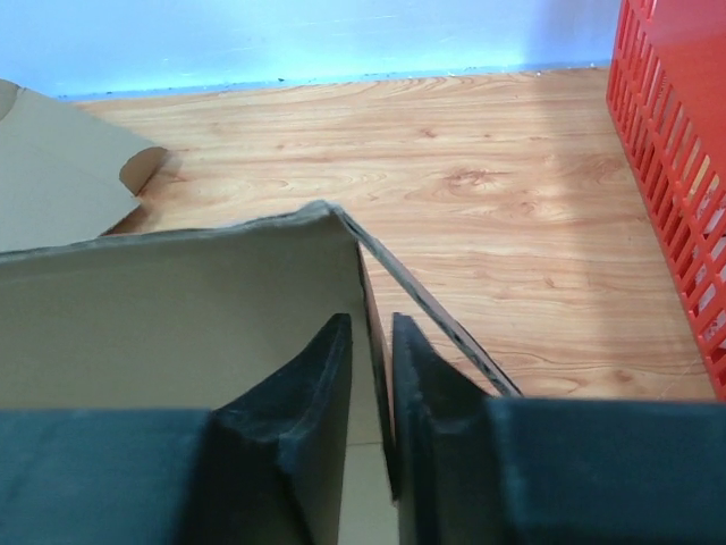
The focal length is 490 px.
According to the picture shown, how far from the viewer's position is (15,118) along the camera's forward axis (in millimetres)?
579

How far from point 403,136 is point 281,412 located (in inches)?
17.10

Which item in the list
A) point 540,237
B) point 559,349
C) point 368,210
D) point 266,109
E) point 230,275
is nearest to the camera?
point 230,275

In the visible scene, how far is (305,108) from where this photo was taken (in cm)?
52.5

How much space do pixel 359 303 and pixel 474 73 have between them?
1.478 feet

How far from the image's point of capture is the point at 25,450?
0.03m

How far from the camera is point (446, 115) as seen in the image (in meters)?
0.49

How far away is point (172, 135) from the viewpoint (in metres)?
0.53

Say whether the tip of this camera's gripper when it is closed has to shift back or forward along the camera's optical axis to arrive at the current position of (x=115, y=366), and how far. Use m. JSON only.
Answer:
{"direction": "forward", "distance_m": 0.048}

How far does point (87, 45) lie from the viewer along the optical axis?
1.857 feet

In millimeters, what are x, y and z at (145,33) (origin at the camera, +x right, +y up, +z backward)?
(-244, 269, -545)

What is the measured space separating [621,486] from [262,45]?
59.4 centimetres

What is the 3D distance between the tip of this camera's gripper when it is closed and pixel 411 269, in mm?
250

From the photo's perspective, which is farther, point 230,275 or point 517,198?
point 517,198

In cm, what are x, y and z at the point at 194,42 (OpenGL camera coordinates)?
(-19.1, 26.1, -55.0)

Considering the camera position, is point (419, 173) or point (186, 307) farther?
point (419, 173)

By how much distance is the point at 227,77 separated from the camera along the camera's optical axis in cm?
58.1

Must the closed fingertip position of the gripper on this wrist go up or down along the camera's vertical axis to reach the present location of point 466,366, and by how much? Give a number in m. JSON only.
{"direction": "down", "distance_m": 0.049}

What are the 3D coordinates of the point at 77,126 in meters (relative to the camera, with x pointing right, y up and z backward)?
(-0.319, 0.163, -0.543)

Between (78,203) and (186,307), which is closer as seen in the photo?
(186,307)

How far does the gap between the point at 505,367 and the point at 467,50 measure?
0.36m

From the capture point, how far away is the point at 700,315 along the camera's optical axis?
30.6 cm

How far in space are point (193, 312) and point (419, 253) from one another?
26.2 cm

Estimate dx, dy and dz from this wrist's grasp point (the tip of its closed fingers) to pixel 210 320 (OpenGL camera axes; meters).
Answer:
(-0.049, 0.001, -0.018)

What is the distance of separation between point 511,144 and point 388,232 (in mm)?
149

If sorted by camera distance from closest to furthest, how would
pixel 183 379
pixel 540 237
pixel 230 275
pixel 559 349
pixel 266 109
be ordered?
pixel 230 275 < pixel 183 379 < pixel 559 349 < pixel 540 237 < pixel 266 109

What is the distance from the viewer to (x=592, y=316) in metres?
0.35
